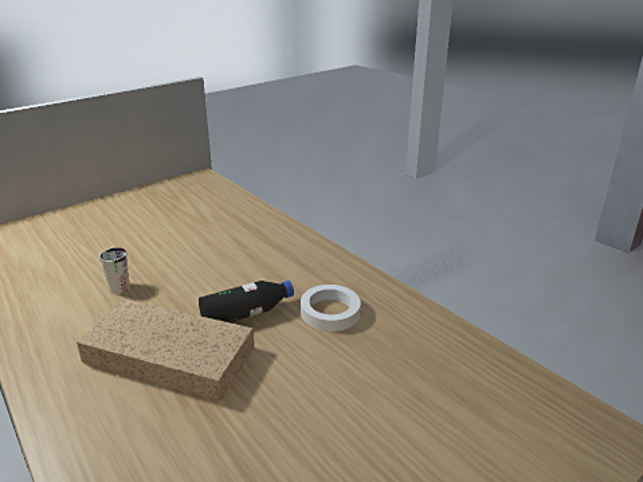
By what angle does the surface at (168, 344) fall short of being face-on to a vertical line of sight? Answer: 0°
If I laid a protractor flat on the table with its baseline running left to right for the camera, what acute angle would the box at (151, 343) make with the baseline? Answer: 17°
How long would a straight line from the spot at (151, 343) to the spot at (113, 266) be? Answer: 220 mm
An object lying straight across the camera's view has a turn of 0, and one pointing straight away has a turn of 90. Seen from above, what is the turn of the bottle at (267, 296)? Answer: 28°
